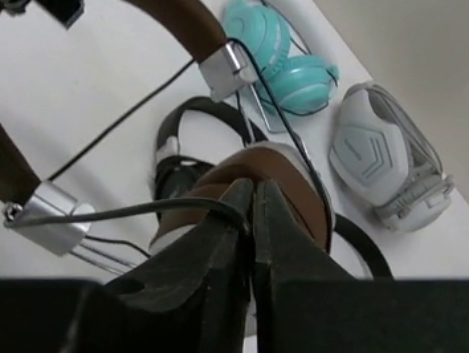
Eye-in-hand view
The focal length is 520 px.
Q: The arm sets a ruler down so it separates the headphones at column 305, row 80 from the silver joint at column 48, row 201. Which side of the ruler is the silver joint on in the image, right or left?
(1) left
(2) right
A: 1
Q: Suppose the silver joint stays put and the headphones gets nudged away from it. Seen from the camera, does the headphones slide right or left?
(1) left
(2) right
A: 2
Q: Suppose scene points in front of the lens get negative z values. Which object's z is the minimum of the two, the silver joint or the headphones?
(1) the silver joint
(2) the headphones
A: 2
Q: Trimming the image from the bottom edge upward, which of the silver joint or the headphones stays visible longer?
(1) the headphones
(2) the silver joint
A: 1
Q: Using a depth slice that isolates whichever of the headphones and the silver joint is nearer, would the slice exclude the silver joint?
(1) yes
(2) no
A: 2
